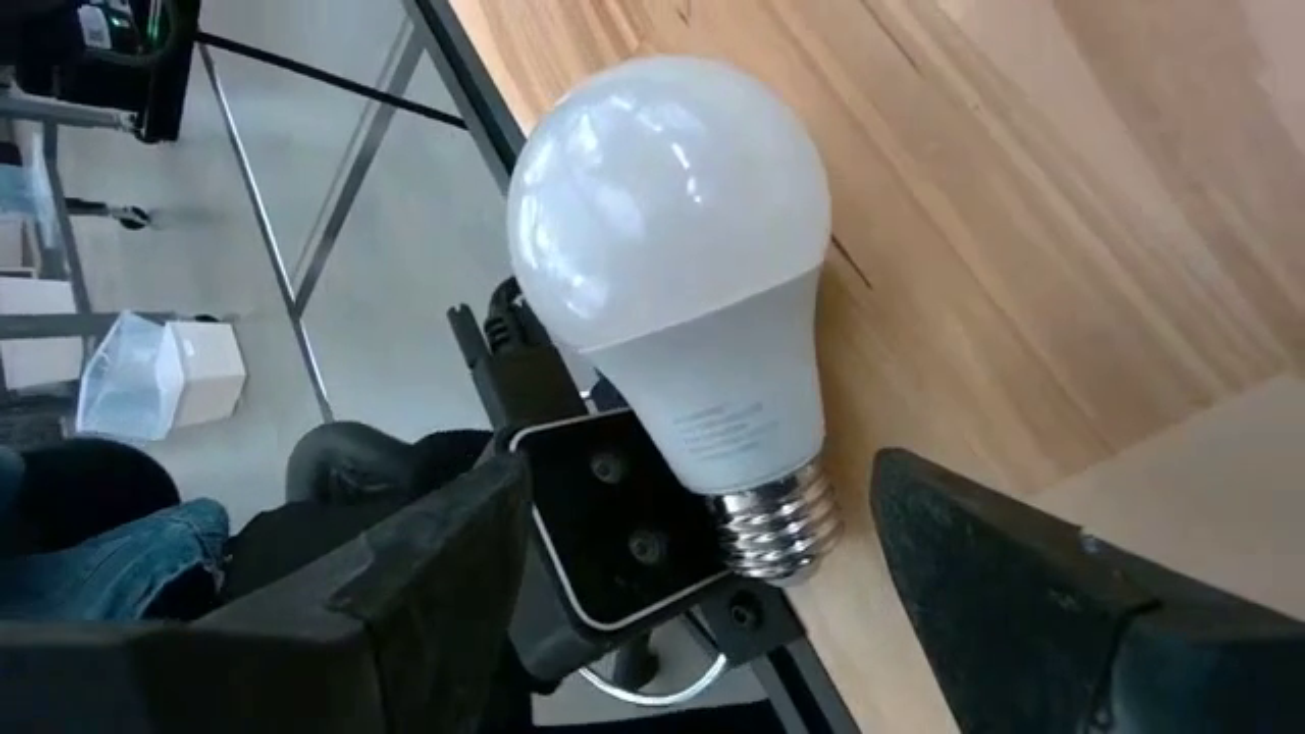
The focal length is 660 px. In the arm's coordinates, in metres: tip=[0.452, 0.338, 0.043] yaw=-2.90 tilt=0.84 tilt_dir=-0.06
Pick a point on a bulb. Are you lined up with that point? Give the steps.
Bulb: at (673, 266)
Spot straight below the gripper: (743, 462)
Offset right in the picture: about 0.002 m
Offset up in the picture: about 0.033 m
Picture right, in the arm's axes = (cos(yaw), sin(yaw)) = (cos(-2.90), sin(-2.90)) = (-0.971, -0.239)
Picture up, in the arm's axes = (-sin(yaw), cos(yaw)) = (0.239, -0.971)
Move = offset right * picture right + offset up * picture up = 0.002 * (-0.971, -0.239) + 0.033 * (0.239, -0.971) = (0.006, -0.033) m
New position = tip + move = (0.452, 0.338) + (0.006, -0.033) = (0.458, 0.305) m
Distance to move = sqrt(0.006^2 + (-0.033)^2) = 0.034 m
Lined up (within 0.02 m)? 0.034 >= 0.02, so no
